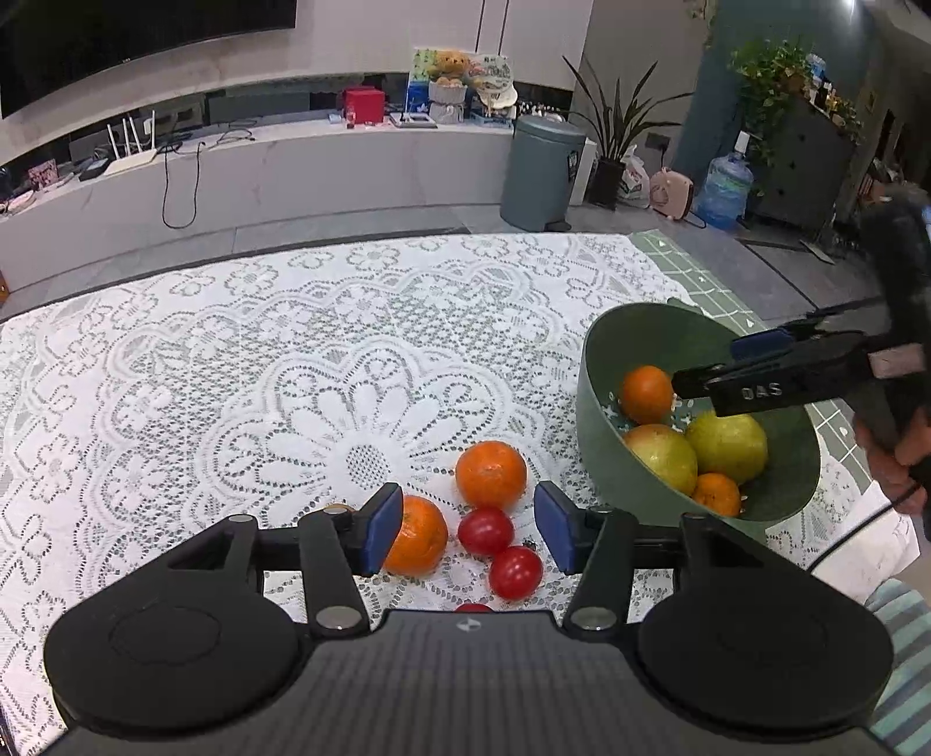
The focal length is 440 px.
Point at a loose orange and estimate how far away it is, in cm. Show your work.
Pixel: (490, 474)
Edge pixels: (455, 471), (527, 478)
Apparent size = sqrt((527 - 455)^2 + (478 - 471)^2) = 72 px
Real size: about 4.3 cm
Distance from the camera = focal length * real size / apparent size = 440 * 4.3 / 72 = 26.3 cm
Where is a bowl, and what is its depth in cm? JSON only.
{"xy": [606, 349], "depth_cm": 31.0}
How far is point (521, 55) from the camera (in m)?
1.387
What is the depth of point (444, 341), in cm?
37.8
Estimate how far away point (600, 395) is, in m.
0.337
